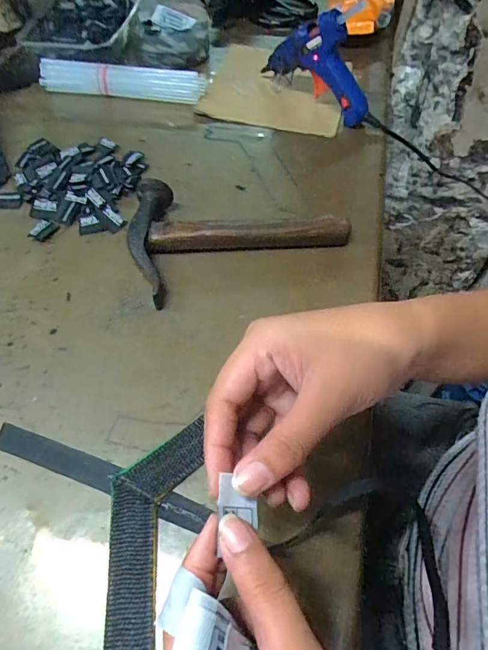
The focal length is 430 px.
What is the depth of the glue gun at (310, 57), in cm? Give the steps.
Endpoints: (272, 52), (368, 113)
Real size ≈ 12.1 cm
Size in pixels = sqrt((368 - 272)^2 + (113 - 52)^2) = 114 px
Depth = focal length * real size / size in pixels = 430 * 12.1 / 114 = 45.6 cm
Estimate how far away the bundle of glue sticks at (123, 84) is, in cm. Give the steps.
Endpoints: (39, 74), (205, 89)
Real size ≈ 19.4 cm
Size in pixels = sqrt((205 - 39)^2 + (89 - 74)^2) = 167 px
Depth = focal length * real size / size in pixels = 430 * 19.4 / 167 = 50.0 cm
